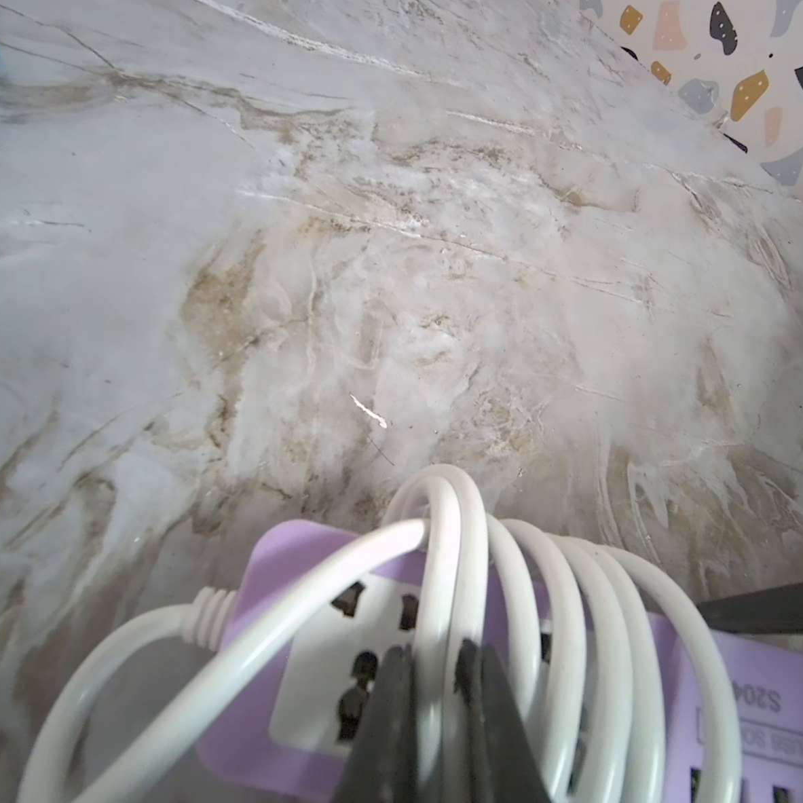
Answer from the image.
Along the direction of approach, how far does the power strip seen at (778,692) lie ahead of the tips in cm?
0.8 cm
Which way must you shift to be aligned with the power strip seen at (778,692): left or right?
Right
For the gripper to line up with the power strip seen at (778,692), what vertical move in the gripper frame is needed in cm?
2.0 cm down
